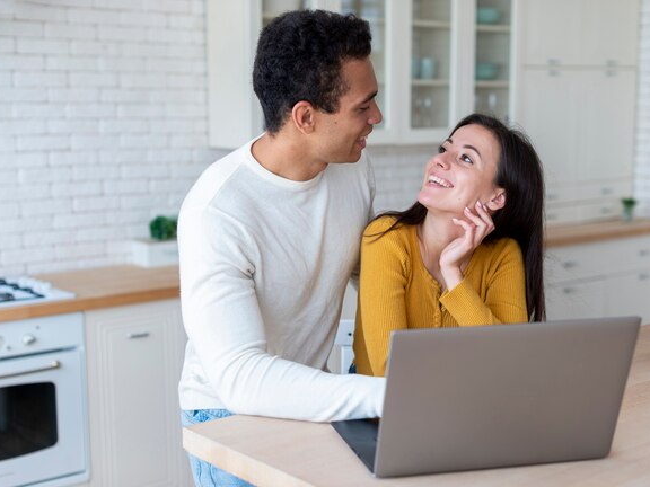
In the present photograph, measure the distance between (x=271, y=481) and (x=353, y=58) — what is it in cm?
97

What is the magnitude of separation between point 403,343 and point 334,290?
0.82 meters

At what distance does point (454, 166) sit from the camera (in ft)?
7.89

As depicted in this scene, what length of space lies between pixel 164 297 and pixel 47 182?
2.37ft

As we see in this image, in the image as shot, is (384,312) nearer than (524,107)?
Yes

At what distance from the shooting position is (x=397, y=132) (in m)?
4.72

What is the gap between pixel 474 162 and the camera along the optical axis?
2.42m

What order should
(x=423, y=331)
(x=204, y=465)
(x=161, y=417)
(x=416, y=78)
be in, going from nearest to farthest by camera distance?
(x=423, y=331)
(x=204, y=465)
(x=161, y=417)
(x=416, y=78)

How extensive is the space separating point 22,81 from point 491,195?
2.21 m

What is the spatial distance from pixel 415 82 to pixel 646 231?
1632 millimetres

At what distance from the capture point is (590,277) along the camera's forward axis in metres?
5.25

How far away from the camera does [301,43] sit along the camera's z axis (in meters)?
2.18

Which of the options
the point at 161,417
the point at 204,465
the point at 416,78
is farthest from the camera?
the point at 416,78

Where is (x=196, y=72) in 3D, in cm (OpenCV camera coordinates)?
(-56, -75, 440)

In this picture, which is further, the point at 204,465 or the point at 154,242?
the point at 154,242

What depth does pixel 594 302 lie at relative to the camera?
5306 millimetres

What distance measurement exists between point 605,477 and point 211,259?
888 mm

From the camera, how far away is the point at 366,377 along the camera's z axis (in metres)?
1.93

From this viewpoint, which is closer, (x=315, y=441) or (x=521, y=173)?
(x=315, y=441)

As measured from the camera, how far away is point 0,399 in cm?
344

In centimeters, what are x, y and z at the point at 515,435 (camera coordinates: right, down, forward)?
(32, 33, 172)

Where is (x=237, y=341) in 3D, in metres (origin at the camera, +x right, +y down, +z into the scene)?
(-0.17, 0.19, 2.00)

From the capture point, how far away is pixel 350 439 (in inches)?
72.0
